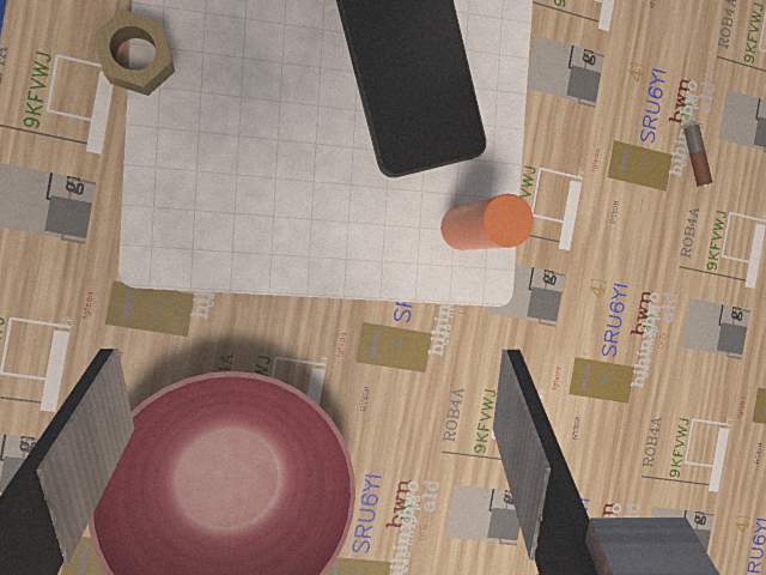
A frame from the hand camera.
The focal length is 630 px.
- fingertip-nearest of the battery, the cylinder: cylinder
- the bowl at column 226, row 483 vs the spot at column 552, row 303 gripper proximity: bowl
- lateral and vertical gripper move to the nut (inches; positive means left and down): [+4.9, -1.8]
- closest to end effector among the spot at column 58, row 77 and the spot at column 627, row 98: spot at column 58, row 77
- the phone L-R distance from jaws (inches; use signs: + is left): -1.7
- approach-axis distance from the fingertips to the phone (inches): 12.3
